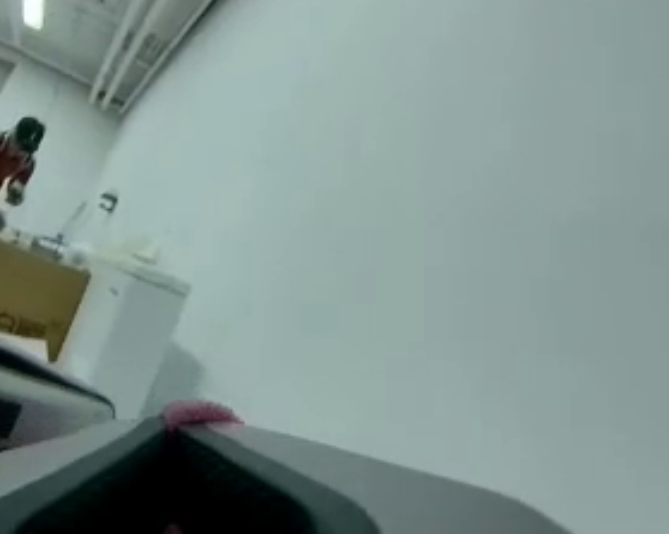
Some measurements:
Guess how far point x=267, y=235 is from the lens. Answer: 27.9 in.
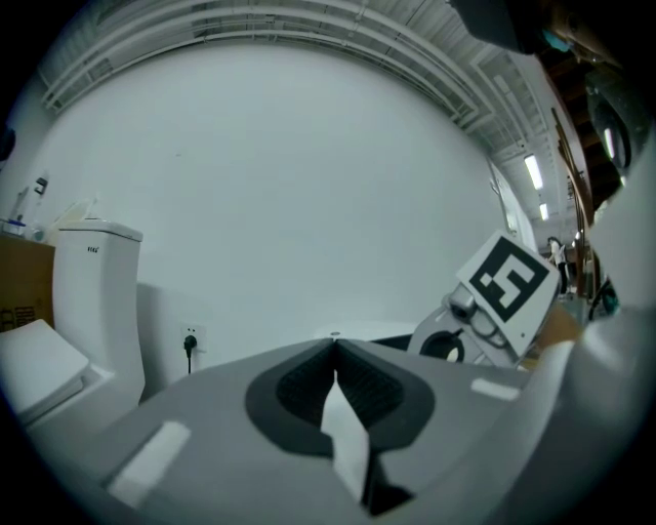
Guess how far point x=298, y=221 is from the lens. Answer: 18.9 in.
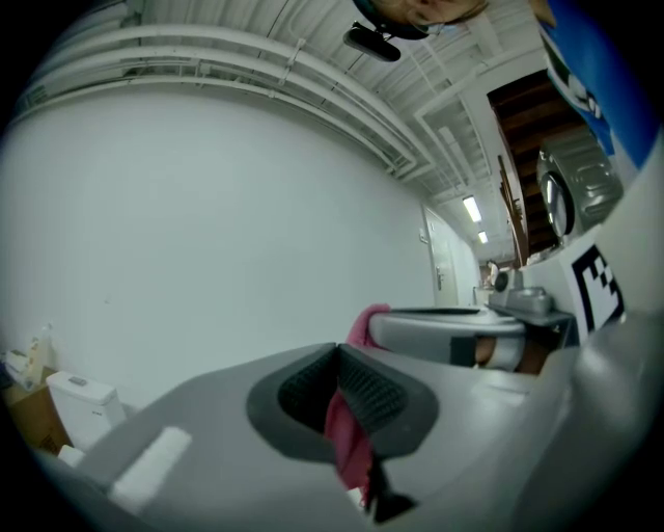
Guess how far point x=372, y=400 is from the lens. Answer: 2.6 in.
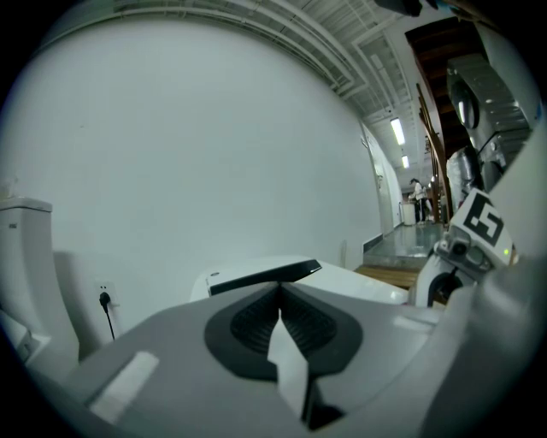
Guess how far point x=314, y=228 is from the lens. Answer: 27.9 in.
